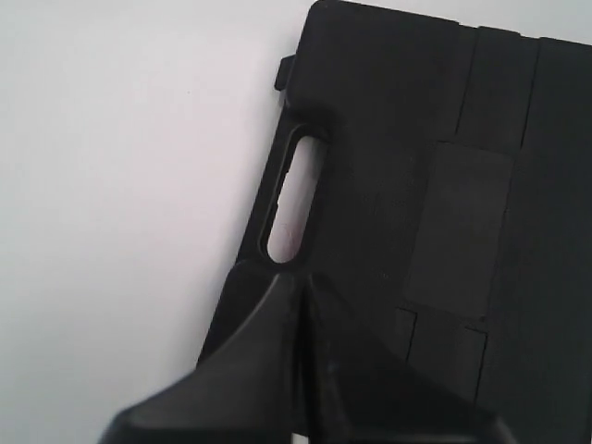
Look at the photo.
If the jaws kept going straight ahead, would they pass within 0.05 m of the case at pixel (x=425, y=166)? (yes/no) no
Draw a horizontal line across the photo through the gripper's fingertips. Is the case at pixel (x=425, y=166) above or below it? above
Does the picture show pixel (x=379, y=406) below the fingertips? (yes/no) yes
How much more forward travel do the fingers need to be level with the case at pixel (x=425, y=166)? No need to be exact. roughly 0.16 m
